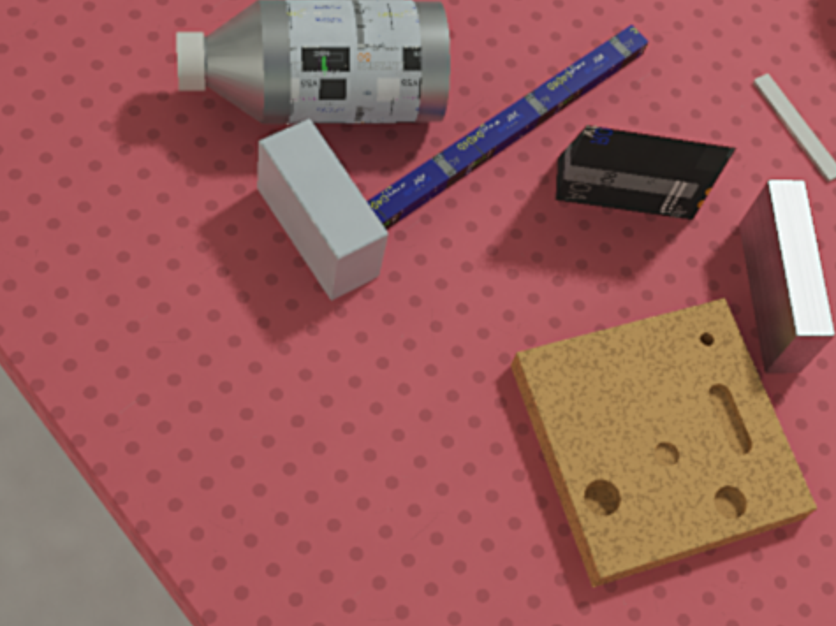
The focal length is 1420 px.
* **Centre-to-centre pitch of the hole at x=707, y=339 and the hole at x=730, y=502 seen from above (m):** 0.088
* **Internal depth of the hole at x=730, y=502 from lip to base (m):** 0.007
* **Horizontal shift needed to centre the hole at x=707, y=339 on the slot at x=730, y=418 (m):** 0.044
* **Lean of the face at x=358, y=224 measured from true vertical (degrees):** 90
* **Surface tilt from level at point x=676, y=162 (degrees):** 90
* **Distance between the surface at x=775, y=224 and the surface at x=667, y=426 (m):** 0.122
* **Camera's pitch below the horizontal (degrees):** 64
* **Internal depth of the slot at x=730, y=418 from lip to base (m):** 0.006
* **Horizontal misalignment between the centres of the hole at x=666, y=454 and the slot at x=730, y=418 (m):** 0.040
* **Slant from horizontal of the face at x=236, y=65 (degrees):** 52
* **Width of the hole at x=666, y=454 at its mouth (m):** 0.013
